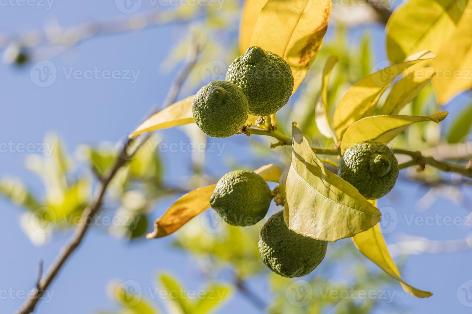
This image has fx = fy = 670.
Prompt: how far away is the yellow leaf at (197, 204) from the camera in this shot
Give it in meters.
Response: 0.481 meters

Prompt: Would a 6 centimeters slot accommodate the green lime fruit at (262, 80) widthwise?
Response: yes

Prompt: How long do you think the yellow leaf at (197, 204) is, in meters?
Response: 0.106 meters

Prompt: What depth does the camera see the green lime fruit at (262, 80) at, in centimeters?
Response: 41.3 centimeters

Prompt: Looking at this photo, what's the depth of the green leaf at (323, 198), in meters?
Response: 0.377 meters

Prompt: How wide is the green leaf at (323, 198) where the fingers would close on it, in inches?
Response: 1.6 inches

